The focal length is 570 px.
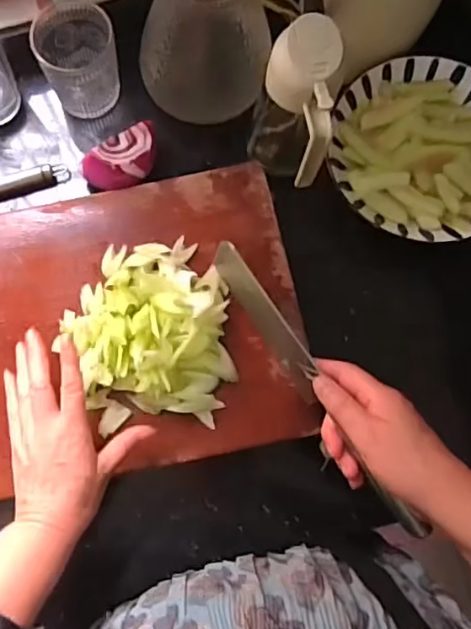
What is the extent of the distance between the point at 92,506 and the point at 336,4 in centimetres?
48.9

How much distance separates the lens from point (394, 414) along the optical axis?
16.91 inches

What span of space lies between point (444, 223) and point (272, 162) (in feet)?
0.61

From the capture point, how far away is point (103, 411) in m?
0.53

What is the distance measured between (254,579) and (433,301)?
46.9 cm

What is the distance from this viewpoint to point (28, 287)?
0.55 m

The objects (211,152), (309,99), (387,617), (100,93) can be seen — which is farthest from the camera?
(211,152)

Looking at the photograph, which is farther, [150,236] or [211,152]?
[211,152]

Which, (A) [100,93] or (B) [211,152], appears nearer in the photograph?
(A) [100,93]

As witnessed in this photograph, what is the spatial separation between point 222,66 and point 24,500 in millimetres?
449

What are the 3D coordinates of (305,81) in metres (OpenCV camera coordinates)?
(0.054, -0.185, 0.451)

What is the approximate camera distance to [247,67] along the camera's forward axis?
0.58m

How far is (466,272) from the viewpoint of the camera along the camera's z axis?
0.73m

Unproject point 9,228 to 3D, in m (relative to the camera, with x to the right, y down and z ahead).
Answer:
(-0.231, -0.087, 0.558)

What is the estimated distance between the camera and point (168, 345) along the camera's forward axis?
511mm

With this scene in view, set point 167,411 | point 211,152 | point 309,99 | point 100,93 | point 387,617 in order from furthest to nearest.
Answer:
point 211,152 → point 100,93 → point 167,411 → point 309,99 → point 387,617

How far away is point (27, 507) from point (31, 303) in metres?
0.19

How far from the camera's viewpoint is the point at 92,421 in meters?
0.53

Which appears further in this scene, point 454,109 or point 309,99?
point 454,109

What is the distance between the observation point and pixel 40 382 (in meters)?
0.48

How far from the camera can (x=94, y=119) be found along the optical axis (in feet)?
2.05

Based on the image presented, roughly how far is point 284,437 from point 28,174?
37.0 cm

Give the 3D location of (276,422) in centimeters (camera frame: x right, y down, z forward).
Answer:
(3.7, 10.0, 55.1)
